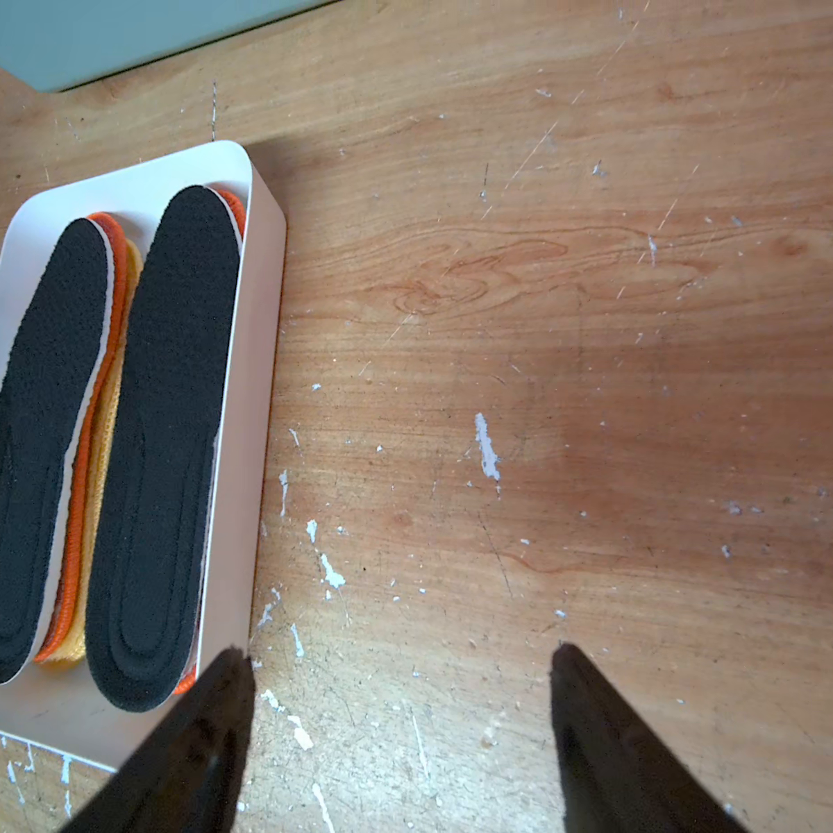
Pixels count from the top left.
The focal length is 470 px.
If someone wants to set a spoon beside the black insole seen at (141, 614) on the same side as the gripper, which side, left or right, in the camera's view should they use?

right

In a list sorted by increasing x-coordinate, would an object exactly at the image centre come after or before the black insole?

after

